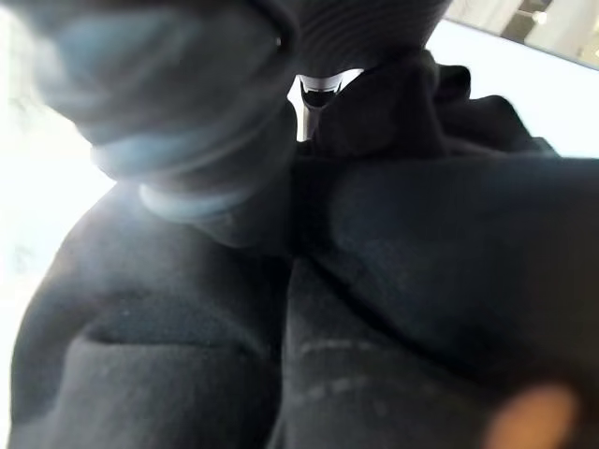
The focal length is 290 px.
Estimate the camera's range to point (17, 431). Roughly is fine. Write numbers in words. three inches
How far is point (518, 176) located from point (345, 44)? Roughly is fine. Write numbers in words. two inches
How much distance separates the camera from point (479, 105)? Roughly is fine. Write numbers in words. four inches
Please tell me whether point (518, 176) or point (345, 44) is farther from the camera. point (345, 44)
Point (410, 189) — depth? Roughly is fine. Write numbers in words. three inches
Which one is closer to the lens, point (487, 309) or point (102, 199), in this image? point (487, 309)
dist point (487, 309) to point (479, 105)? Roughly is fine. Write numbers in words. four inches
